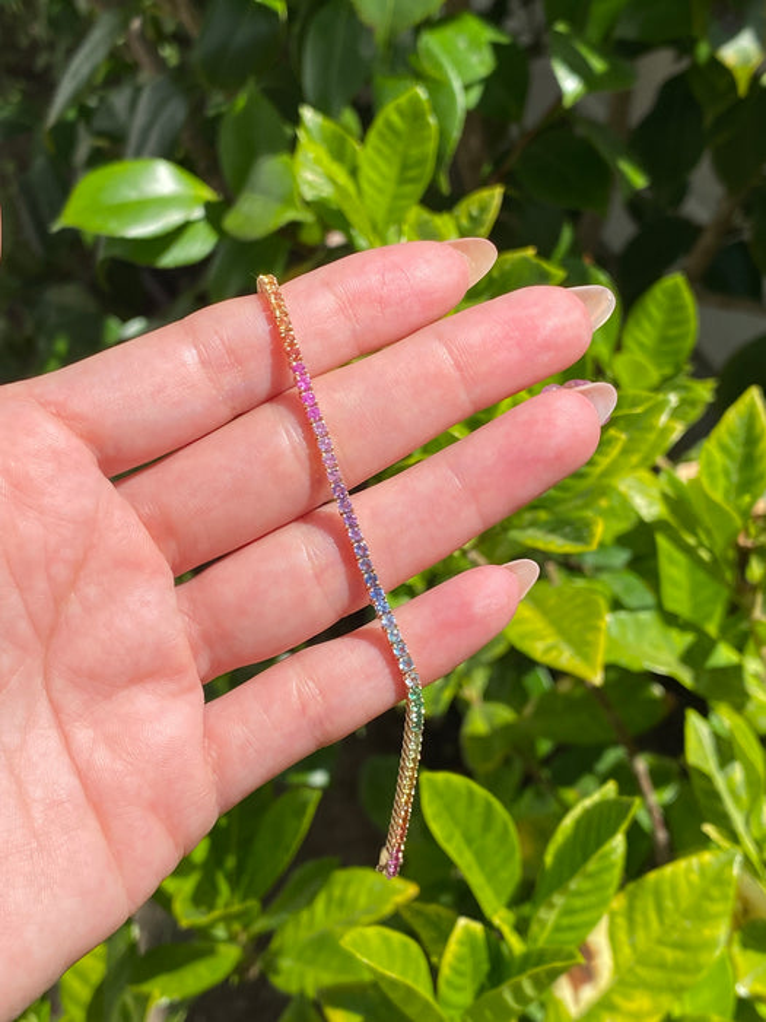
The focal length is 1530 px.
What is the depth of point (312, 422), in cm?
25.4
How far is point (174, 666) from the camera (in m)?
0.26
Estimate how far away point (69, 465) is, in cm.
25.3
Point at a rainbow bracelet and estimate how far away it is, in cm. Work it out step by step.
Position in the image: (368, 577)
Edges: (276, 279), (394, 875)
Apparent size = √((394 - 276)² + (875 - 279)²) = 608 px
Physical size ≈ 10.2 cm
Depth = focal length × physical size / apparent size = 1530 × 10.2 / 608 = 25.7 cm
